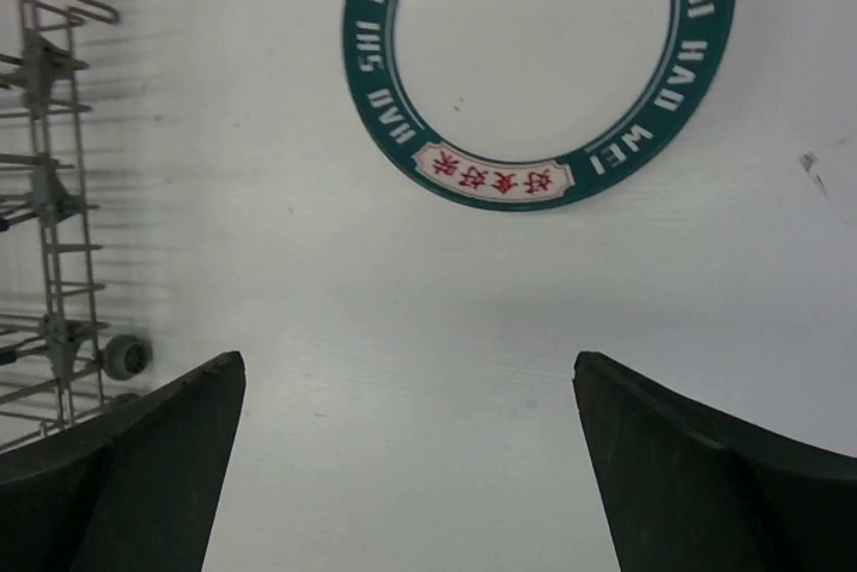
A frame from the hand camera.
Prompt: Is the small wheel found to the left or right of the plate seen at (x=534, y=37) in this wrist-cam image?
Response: left

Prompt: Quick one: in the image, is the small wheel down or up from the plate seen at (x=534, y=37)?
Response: down

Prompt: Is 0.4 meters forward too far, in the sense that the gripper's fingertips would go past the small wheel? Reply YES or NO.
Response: YES

